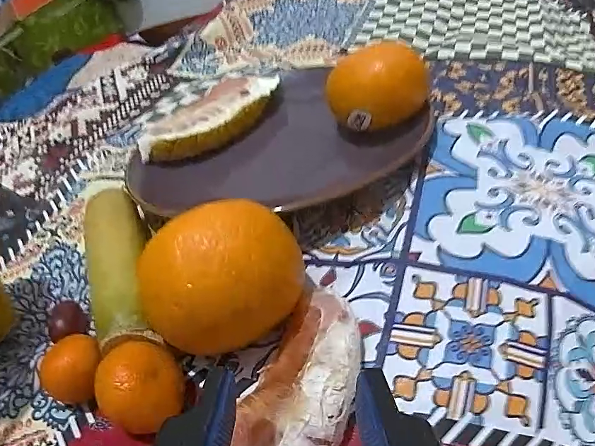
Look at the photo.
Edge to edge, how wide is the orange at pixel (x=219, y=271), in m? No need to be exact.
Roughly 0.06m.
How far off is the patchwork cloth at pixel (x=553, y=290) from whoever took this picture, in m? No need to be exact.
Roughly 0.17m.
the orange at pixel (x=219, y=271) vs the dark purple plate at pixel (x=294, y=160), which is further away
The dark purple plate.
